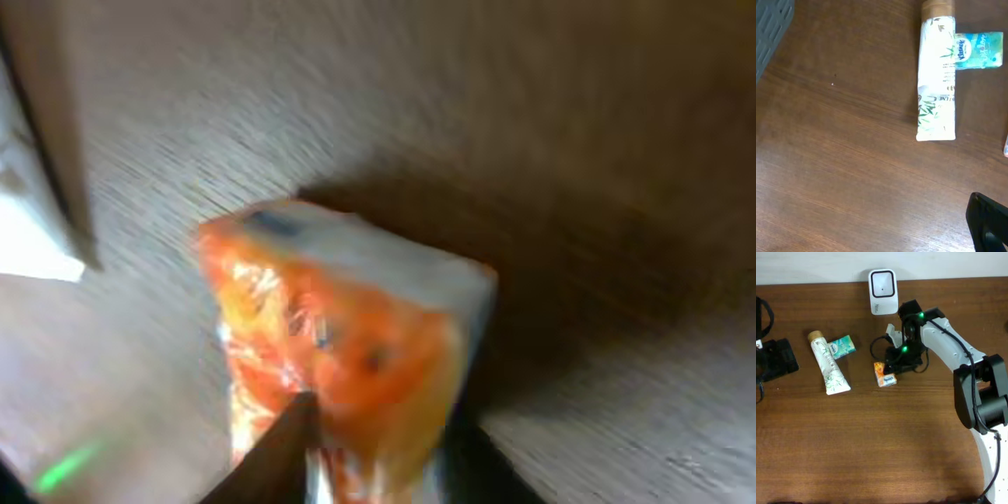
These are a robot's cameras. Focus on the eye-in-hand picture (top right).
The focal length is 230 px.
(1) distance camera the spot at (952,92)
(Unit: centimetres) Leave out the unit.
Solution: 34.8
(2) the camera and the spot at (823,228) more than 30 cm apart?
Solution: yes
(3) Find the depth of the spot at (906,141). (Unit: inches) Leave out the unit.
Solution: 15.2
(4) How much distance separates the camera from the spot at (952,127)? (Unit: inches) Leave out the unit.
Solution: 14.3
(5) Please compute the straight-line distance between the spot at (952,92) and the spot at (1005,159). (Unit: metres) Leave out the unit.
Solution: 0.158
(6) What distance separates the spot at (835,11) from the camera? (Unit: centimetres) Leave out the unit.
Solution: 36.4
